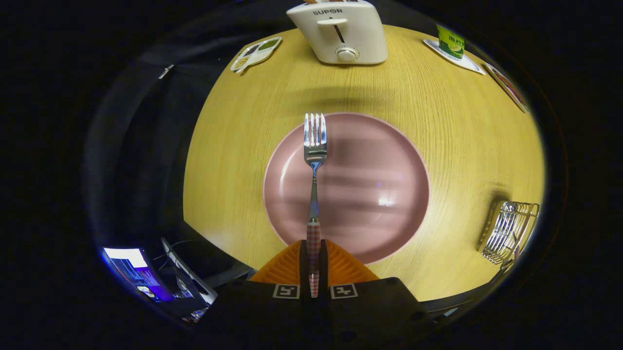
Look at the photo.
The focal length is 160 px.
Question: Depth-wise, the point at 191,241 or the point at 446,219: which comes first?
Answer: the point at 446,219

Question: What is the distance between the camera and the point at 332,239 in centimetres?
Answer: 19.4 cm

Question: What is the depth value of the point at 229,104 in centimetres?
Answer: 29.8 cm

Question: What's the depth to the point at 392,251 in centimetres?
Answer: 15.5 cm

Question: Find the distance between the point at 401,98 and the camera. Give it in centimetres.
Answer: 17.5 cm

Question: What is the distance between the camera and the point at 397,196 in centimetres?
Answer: 16.9 cm

